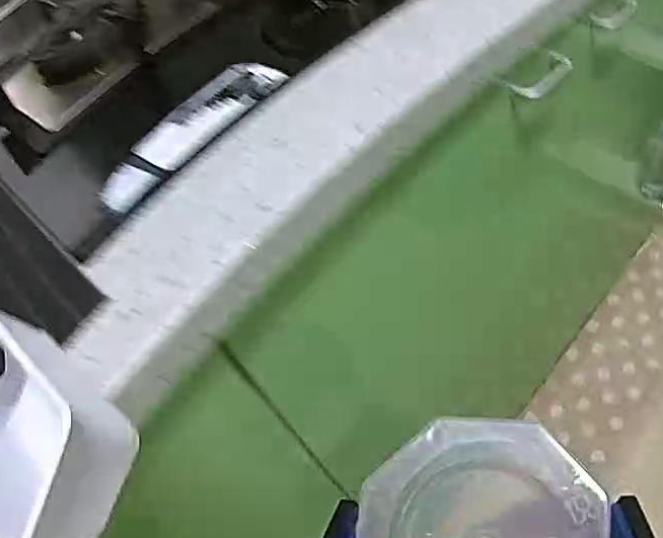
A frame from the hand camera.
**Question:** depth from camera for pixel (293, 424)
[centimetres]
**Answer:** About 47.4 cm.

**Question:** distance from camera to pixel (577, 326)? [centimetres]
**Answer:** That's 100.9 cm.

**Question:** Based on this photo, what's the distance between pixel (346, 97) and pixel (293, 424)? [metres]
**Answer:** That's roughly 0.244 m.

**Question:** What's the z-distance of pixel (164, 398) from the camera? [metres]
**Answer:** 0.343 m from the camera.

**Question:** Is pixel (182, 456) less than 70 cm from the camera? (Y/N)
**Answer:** Y

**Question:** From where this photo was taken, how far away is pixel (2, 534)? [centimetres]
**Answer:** 14.0 cm, roughly.

